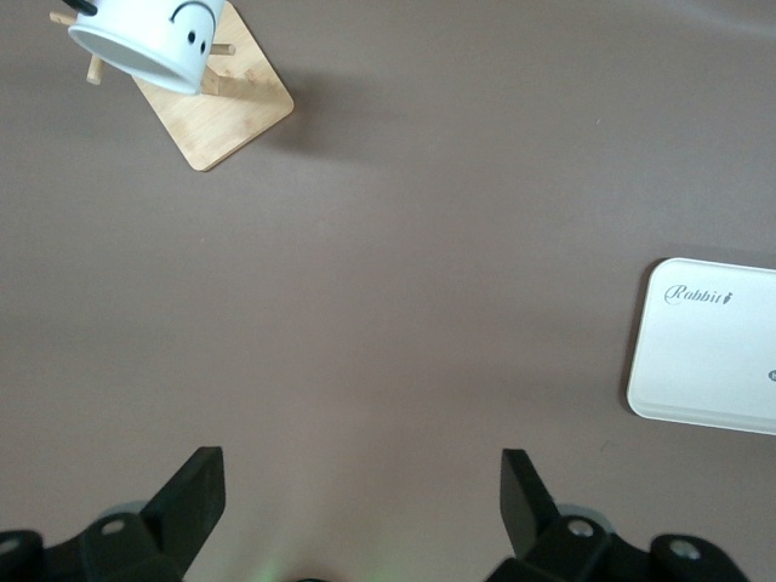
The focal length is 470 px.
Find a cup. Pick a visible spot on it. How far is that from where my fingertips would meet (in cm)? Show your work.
Where the fingertips would meet: pixel (362, 473), depth ≈ 16.4 cm
Cup: pixel (158, 41), depth ≈ 33.5 cm
Ahead = object depth - fingertip depth = 33.5 - 16.4 = 17.1 cm
Right of the fingertips ≈ -15.8 cm
Down from the fingertips ≈ -24.5 cm
Distance = sqrt(ahead^2 + right^2 + down^2) = sqrt(17.1^2 + (-15.8)^2 + (-24.5)^2) = 33.8 cm
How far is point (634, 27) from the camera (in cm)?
58.7
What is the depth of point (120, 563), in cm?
9.0
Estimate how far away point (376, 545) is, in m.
0.689
